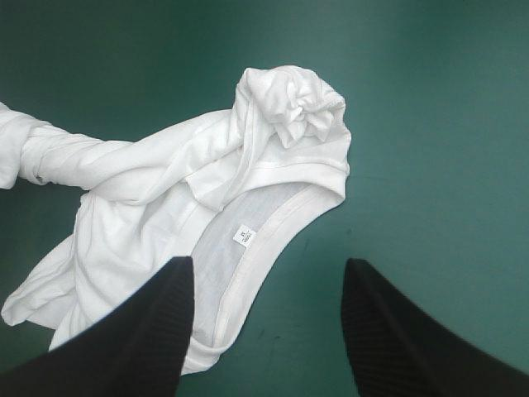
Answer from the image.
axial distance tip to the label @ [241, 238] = 0.21 metres
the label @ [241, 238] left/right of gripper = left
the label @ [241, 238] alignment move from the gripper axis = left: 0.02 metres / down: 0.10 metres
